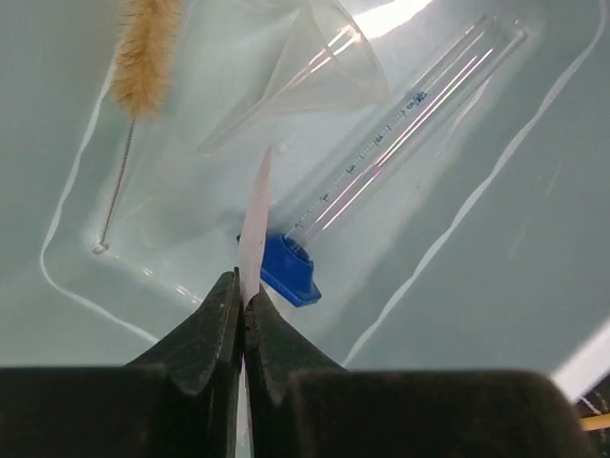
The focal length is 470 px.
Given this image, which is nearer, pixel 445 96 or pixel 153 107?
pixel 153 107

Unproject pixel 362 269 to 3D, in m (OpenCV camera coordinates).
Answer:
(0.033, 0.024, 0.286)

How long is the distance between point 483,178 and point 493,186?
0.040 ft

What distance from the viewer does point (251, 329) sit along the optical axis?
0.096m

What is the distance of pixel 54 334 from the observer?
0.234 metres

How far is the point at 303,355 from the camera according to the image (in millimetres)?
83

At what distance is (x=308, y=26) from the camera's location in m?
0.238

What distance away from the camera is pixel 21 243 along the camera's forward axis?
8.73 inches

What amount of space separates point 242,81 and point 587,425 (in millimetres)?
304

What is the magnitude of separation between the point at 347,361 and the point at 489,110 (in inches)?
5.96

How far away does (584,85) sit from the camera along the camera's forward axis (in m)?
0.193

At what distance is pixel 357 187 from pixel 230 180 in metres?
0.072

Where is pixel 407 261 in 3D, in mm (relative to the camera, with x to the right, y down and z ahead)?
(54, 18, 259)

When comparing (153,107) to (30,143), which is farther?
(153,107)

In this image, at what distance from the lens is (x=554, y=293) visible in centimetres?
15.3

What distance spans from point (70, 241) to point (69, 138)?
0.250 ft

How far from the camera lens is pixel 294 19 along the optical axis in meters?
0.237

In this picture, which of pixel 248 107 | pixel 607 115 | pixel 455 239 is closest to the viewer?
pixel 607 115

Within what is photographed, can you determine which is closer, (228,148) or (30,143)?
(30,143)

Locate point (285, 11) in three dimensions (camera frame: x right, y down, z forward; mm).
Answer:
(-10, -110, 236)

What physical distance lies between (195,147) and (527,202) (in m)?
0.165

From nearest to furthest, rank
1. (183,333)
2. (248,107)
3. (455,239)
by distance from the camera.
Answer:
(183,333) < (455,239) < (248,107)

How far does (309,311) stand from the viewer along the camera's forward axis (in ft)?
0.984
